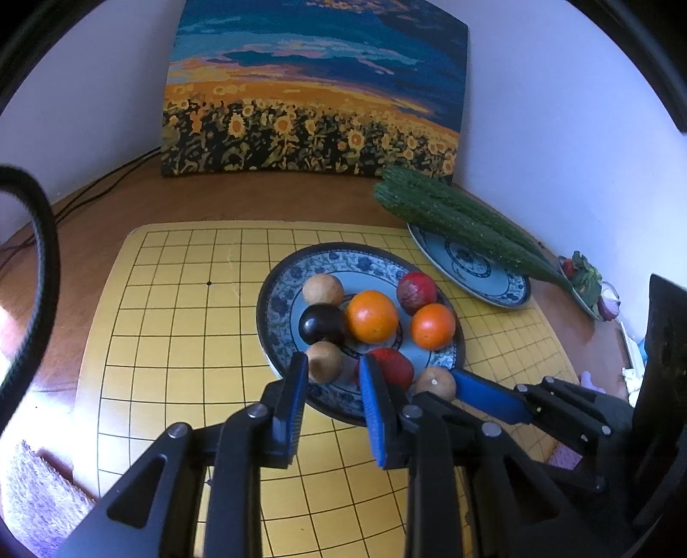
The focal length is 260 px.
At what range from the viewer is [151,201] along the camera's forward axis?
235 millimetres

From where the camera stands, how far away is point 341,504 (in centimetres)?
10.4

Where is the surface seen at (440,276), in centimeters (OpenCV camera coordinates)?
(10.8, -1.7, 24.7)

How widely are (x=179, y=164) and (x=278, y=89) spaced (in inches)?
6.41

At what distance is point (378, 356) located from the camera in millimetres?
134

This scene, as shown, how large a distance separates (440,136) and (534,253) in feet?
0.869

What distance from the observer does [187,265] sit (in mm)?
184

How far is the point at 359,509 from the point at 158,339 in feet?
0.506

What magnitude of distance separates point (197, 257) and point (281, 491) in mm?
176

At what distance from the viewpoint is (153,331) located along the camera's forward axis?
141mm

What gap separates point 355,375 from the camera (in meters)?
0.153

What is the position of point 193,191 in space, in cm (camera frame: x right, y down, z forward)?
(-16.2, -11.9, 26.1)

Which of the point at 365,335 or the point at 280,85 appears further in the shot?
the point at 280,85

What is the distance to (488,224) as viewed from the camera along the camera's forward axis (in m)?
0.267

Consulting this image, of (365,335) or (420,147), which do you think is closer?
(365,335)

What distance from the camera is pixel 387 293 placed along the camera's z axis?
20.7cm

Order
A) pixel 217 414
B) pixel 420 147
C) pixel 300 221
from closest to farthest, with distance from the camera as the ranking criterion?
pixel 217 414 → pixel 300 221 → pixel 420 147
